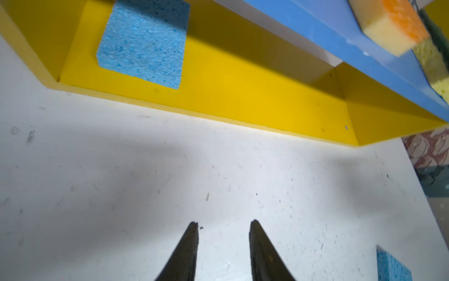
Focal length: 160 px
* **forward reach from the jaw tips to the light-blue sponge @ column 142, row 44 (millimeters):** 124
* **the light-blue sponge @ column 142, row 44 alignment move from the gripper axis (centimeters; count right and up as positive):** (-8.4, 9.5)
